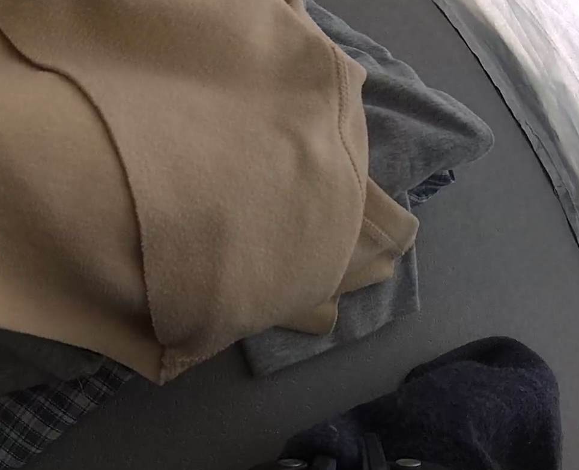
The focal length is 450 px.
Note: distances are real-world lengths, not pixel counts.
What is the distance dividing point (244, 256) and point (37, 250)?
0.186 feet

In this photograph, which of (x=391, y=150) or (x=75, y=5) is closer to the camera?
(x=75, y=5)

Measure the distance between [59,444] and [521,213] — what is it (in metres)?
0.317

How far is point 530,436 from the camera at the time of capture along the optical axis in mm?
154

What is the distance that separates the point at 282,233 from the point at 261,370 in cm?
8.0

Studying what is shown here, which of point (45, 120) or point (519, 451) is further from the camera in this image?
point (519, 451)

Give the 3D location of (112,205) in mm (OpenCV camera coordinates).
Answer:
(-42, -9, 102)

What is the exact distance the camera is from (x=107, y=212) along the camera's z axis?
0.101 m

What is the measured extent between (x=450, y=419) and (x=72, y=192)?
145 mm

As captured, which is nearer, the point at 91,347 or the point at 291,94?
the point at 91,347

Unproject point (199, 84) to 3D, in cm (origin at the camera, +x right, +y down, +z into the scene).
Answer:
(-2.7, -4.5, 12.6)

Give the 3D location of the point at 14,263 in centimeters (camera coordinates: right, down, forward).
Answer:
(-6.4, 0.3, 9.1)

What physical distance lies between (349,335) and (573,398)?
21.1 centimetres

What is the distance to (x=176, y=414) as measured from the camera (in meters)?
0.168

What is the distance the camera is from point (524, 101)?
0.332 meters

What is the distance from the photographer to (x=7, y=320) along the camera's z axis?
0.301 ft

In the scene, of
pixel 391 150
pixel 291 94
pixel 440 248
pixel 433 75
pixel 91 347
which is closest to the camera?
pixel 91 347

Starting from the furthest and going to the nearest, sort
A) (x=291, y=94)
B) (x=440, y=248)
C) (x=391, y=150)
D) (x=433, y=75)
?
(x=433, y=75) > (x=440, y=248) > (x=391, y=150) > (x=291, y=94)

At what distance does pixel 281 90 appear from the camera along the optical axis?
0.140 metres

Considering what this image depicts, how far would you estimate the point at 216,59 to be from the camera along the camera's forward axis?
129mm

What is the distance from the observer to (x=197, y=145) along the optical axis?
0.117 metres

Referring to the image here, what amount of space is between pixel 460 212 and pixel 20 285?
24.7cm

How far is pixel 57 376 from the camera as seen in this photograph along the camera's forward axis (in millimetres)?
136
